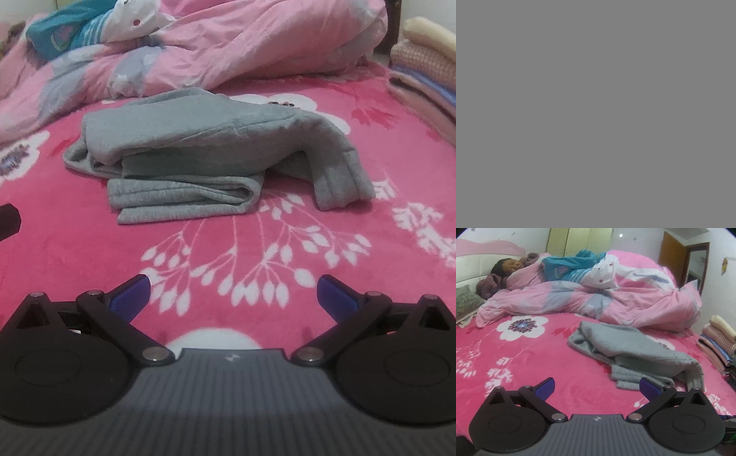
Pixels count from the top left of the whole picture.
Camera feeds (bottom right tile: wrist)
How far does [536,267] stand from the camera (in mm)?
703

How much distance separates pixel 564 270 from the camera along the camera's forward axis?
715mm

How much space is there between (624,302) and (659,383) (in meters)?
0.520

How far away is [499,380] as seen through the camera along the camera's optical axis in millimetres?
229

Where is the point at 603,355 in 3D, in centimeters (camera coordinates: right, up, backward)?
(1.8, -2.2, -37.0)

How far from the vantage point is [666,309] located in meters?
0.551

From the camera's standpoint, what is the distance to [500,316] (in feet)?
1.584

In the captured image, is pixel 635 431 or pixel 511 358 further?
pixel 511 358

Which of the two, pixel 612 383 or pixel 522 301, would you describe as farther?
pixel 522 301

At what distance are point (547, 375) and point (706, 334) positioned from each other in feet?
2.756

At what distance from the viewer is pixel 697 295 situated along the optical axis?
0.714m

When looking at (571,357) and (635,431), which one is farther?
(571,357)

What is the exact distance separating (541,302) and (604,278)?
1.276 ft

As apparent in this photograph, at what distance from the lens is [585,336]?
42.6 cm

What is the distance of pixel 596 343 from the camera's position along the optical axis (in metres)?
0.365

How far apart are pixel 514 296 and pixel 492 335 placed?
0.253 metres

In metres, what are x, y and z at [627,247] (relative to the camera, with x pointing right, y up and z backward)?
(0.591, 1.947, -1.941)
